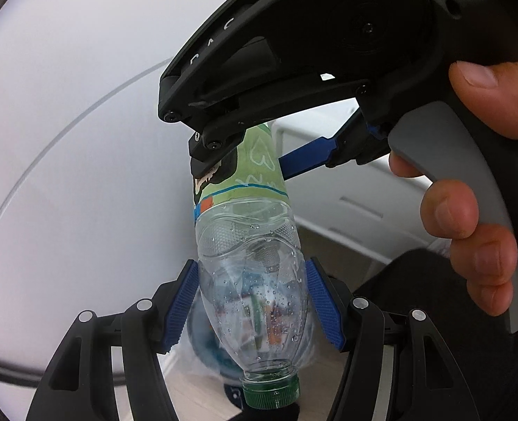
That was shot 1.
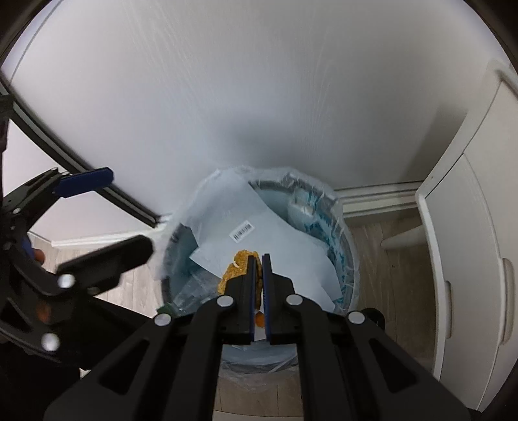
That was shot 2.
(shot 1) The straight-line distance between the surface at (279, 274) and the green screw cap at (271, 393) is 6.1 cm.
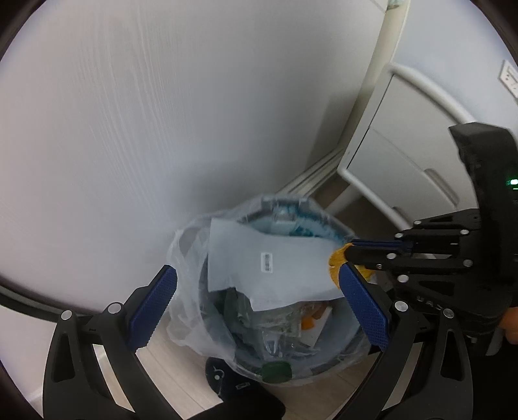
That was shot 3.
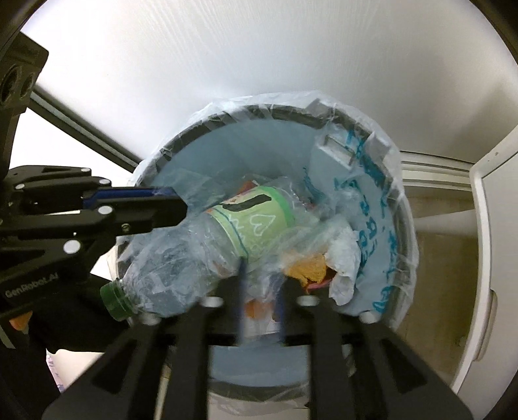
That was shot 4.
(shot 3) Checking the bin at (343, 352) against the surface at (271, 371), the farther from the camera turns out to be the bin at (343, 352).
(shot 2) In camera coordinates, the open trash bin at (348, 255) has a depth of 21.3 cm.
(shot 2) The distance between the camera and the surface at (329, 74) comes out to 16.2 cm.
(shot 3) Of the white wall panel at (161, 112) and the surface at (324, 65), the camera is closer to the white wall panel at (161, 112).
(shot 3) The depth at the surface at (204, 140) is 25.0 cm.
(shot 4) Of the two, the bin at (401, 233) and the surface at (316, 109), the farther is the surface at (316, 109).
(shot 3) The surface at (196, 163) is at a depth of 27.1 cm.
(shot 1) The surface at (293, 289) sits 9.3 cm from the camera.
